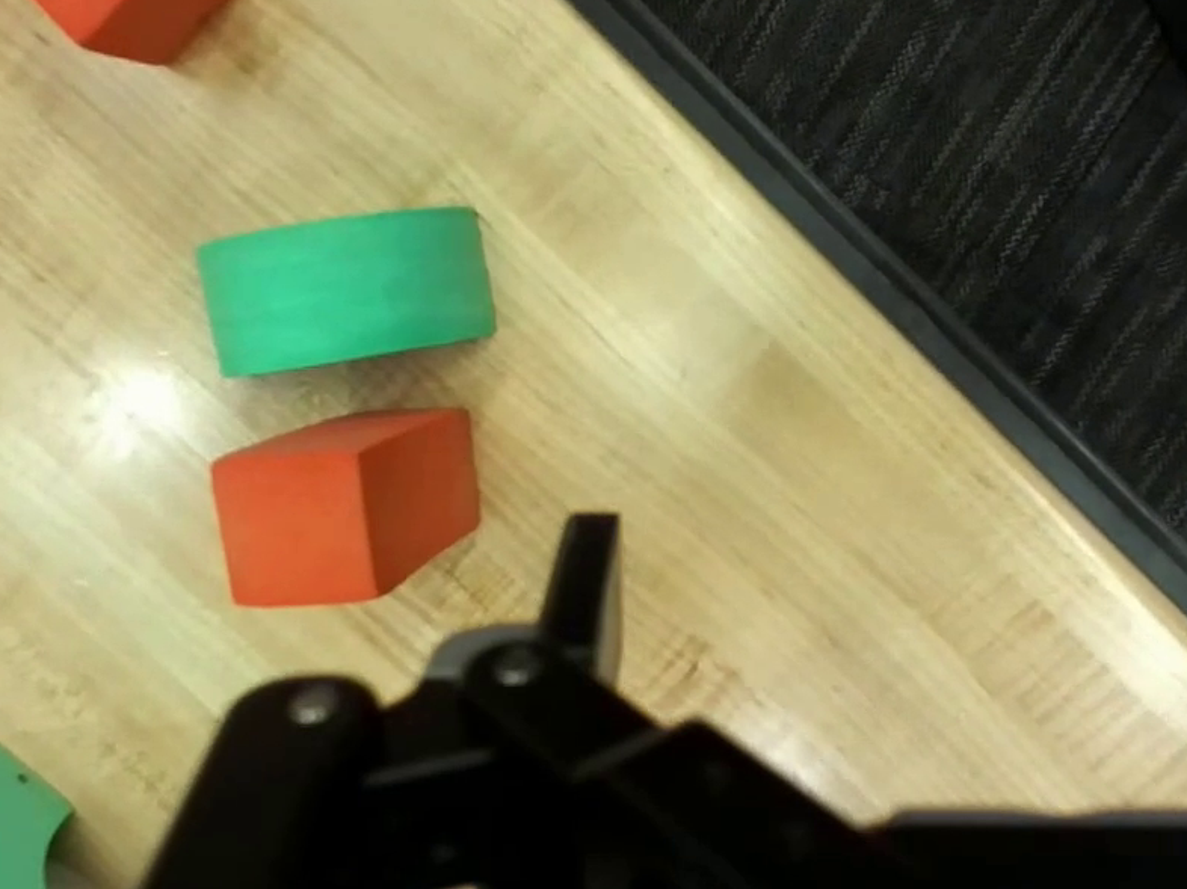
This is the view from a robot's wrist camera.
Q: Would you mind estimating how wide the green half-round block at (348, 287) is (cm)?
A: 3.6 cm
Q: The length of the green half-round block at (348, 287) is what (cm)?
A: 7.5 cm
Q: How far away from the viewer does the green half-round block at (348, 287) sit (cm)?
A: 29.0 cm
